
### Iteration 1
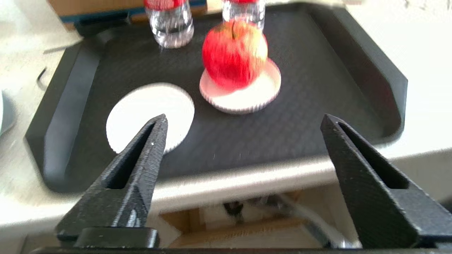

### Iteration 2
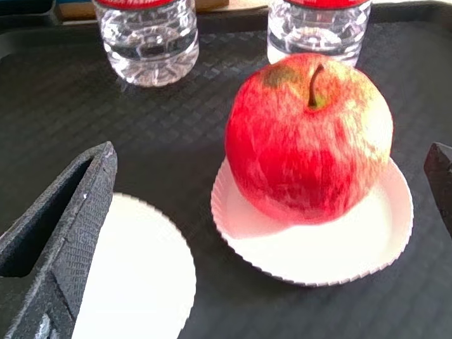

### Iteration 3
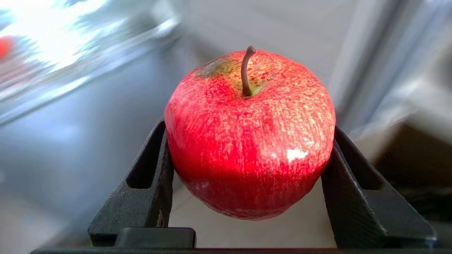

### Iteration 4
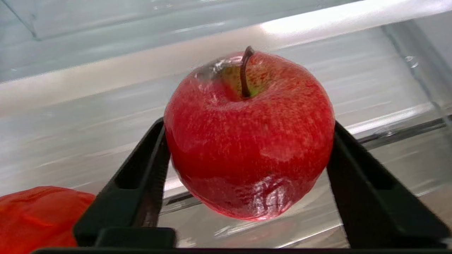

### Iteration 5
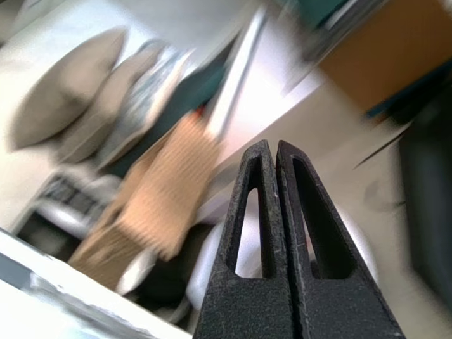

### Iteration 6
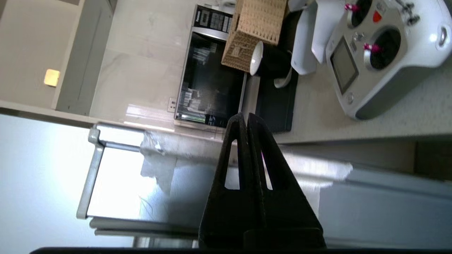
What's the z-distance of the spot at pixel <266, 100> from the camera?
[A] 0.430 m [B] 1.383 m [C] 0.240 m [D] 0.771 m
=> D
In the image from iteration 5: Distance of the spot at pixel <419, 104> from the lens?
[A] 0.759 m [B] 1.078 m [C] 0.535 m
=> C
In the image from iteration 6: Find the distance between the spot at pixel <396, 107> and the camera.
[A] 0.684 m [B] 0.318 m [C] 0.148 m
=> B
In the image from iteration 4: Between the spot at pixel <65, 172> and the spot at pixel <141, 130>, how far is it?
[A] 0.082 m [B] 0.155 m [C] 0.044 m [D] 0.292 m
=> A
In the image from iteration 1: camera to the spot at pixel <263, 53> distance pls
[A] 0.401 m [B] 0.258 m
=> B
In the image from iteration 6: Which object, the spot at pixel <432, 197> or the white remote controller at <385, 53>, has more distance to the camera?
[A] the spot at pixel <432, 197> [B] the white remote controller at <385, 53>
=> B
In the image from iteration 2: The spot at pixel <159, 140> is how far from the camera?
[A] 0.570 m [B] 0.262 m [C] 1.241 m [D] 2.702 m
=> B
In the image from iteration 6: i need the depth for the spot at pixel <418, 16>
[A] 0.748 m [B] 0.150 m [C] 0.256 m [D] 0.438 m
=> C
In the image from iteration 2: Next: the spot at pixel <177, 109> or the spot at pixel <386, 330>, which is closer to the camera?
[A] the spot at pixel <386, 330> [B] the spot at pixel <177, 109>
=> A
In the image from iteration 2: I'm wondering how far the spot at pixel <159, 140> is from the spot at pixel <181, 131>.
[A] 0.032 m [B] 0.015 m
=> B
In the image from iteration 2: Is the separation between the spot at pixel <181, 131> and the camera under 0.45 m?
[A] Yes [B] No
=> A
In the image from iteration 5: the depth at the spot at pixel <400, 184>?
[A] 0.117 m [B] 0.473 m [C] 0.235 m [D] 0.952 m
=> B
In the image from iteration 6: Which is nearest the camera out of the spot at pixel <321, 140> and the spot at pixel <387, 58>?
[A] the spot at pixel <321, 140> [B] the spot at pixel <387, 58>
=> B
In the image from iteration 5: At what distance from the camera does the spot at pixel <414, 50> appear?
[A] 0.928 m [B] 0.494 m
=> B
